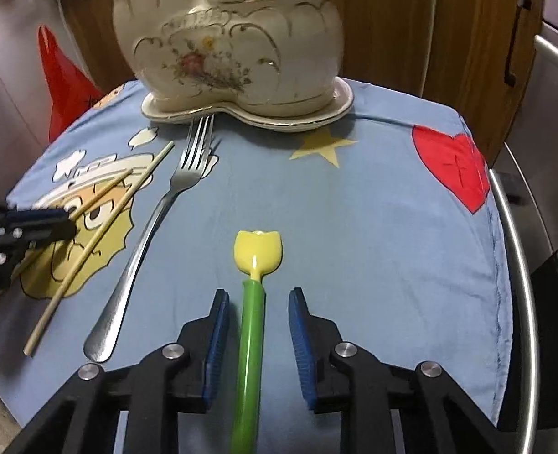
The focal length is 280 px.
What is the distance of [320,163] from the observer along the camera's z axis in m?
0.18

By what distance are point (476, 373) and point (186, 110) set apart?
0.26 m

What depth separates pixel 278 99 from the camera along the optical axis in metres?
0.17

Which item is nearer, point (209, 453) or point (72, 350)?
point (209, 453)

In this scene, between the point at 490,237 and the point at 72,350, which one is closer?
the point at 72,350

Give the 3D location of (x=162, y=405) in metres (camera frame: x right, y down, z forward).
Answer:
(-0.027, 0.043, 0.053)

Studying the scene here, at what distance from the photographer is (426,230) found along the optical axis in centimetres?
14.4

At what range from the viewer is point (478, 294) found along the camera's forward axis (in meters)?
0.12

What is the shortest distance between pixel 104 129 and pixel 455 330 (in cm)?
33.9

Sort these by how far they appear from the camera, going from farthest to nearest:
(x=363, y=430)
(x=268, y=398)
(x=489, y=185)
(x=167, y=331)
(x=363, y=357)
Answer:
(x=489, y=185) → (x=167, y=331) → (x=268, y=398) → (x=363, y=357) → (x=363, y=430)

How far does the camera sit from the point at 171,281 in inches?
5.44

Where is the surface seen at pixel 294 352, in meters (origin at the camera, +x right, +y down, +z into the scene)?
(0.007, 0.051, 0.107)

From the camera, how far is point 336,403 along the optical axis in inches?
2.57

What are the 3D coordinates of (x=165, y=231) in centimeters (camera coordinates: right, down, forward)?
(-6.8, 0.3, 15.9)

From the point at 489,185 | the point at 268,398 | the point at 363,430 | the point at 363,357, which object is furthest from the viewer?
the point at 489,185

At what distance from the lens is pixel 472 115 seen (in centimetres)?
41.7

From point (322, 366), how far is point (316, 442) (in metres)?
0.05

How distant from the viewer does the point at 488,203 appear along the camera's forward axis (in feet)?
0.50

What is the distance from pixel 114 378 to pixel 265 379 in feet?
0.21

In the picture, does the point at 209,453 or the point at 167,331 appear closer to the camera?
the point at 209,453

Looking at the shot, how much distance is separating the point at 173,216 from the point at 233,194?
0.04 metres

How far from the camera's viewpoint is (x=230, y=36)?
0.13 metres

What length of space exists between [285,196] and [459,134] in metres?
0.17
